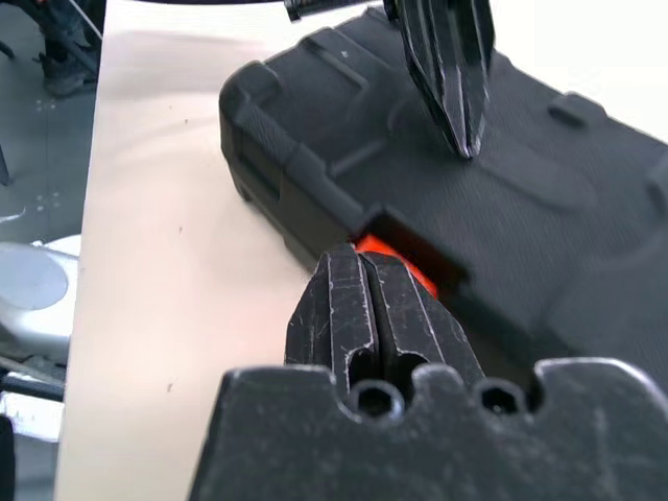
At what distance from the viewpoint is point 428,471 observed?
42 mm

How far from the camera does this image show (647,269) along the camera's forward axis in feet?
0.443

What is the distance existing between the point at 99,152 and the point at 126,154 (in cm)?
1.6

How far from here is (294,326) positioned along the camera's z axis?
6.7 cm

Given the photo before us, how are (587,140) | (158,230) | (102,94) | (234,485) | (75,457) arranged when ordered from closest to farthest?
(234,485) < (75,457) < (587,140) < (158,230) < (102,94)

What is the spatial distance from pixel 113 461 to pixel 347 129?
15.1cm

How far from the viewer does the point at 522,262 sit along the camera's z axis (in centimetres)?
13.4

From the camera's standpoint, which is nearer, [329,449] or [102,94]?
[329,449]

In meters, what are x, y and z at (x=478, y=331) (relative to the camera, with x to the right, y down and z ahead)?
(0.047, 0.025, 0.129)

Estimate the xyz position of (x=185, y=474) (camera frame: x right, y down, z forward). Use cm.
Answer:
(-5.0, 7.8, 14.3)

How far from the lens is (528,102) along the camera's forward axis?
0.180 meters

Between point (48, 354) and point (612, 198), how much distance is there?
38.2cm

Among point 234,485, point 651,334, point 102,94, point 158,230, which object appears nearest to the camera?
point 234,485

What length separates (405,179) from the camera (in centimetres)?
15.1

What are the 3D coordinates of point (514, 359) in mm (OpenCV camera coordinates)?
(56, 33, 123)

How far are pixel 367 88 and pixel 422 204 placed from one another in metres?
0.068

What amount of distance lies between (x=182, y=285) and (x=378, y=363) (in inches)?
5.70

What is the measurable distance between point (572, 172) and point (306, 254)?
4.31 inches

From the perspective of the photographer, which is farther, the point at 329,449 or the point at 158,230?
the point at 158,230

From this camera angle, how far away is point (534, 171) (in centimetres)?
15.5

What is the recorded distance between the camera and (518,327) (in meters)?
0.123

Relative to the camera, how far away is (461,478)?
0.137 ft
